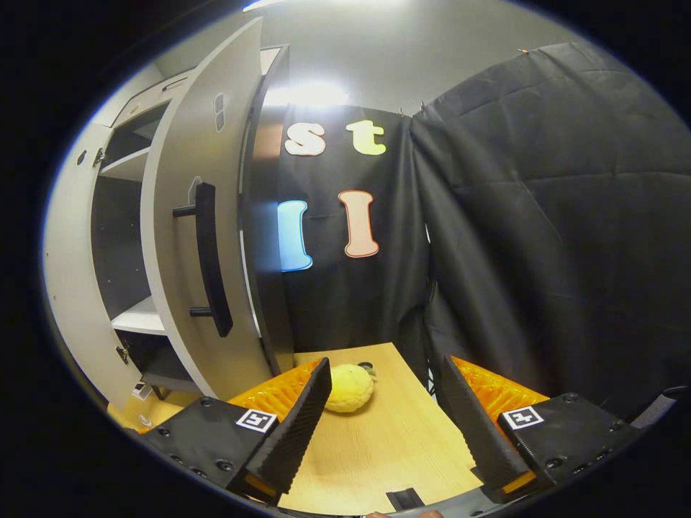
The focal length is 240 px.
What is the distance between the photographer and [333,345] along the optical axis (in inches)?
36.63

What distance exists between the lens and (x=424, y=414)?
0.46 metres

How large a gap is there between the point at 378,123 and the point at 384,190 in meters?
0.48

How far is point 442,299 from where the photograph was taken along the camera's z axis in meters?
0.96

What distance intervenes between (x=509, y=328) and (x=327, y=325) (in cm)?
70.6

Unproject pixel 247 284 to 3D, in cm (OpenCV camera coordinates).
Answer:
(-17.6, 5.0, 38.3)

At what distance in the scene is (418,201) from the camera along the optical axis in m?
1.04

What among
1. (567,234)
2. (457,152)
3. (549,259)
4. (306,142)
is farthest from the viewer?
(306,142)

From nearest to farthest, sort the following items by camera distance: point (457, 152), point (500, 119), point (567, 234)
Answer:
point (567, 234) < point (500, 119) < point (457, 152)

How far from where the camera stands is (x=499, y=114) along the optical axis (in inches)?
20.42

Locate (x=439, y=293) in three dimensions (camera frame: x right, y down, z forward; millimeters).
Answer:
(431, 184, 984)

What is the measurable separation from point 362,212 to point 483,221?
494mm

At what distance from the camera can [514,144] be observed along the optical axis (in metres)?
0.51

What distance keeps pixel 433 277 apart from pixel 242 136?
0.98 m

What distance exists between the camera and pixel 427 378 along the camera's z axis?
1.04 metres

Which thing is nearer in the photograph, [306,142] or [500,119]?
[500,119]

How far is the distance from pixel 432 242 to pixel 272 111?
34.46 inches

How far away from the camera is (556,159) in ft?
1.23

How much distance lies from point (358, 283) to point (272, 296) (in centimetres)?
50.5

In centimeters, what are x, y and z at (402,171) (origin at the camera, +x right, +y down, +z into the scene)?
(27.2, -50.2, 105.0)

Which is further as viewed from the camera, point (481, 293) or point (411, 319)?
point (411, 319)

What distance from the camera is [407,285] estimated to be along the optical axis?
1020 millimetres
